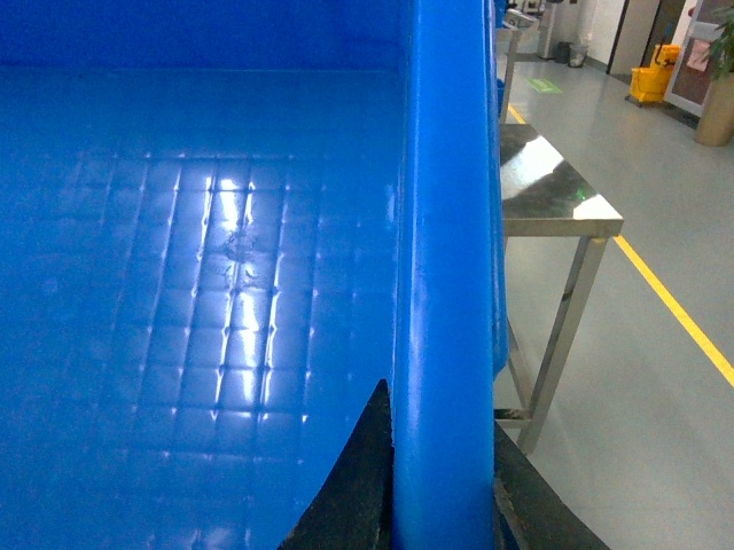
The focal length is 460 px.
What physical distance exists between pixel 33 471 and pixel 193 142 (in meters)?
0.19

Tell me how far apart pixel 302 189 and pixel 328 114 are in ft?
0.17

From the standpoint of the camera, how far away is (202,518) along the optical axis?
0.21 metres

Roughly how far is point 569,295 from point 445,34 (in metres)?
1.02

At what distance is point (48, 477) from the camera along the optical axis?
22.3cm

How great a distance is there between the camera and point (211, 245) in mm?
255

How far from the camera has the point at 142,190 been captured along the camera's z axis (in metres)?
0.27

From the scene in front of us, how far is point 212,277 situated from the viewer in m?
0.25

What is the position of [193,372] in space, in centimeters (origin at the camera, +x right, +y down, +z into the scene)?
(-9.4, 4.6, 23.6)

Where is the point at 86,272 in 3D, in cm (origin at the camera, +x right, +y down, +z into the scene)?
(-16.3, -0.7, 25.6)

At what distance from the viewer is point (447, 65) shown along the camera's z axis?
0.09 metres

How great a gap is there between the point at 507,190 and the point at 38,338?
0.90 m

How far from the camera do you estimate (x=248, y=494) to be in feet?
0.70

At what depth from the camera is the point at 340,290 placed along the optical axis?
0.798 ft

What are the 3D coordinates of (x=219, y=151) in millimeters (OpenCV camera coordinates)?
(-93, -79, 272)

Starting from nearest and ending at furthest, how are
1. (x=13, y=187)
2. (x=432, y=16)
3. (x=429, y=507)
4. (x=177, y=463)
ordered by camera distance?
1. (x=429, y=507)
2. (x=432, y=16)
3. (x=177, y=463)
4. (x=13, y=187)

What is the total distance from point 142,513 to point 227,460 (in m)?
0.05

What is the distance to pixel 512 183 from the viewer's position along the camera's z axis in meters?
1.01

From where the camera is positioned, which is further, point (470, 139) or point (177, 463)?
point (177, 463)

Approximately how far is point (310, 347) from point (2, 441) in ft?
0.51

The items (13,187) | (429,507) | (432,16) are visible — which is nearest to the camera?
(429,507)

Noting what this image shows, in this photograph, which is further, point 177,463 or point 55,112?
point 55,112
